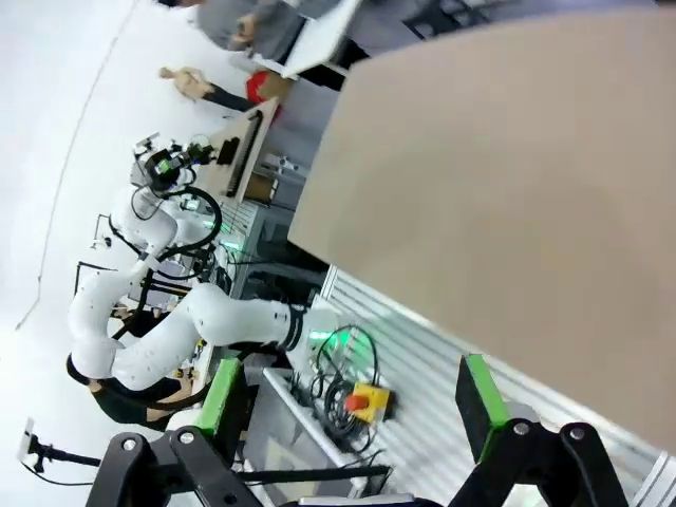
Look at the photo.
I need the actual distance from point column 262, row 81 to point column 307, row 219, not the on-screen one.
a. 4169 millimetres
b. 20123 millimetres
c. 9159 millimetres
a
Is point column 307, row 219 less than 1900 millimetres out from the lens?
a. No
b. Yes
b
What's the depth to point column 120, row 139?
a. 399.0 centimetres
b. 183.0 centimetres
a
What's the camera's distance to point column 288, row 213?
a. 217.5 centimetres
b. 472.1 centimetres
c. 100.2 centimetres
a
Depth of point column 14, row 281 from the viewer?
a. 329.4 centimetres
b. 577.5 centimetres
a
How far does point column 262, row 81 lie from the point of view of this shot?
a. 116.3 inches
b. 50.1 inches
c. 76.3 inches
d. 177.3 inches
d
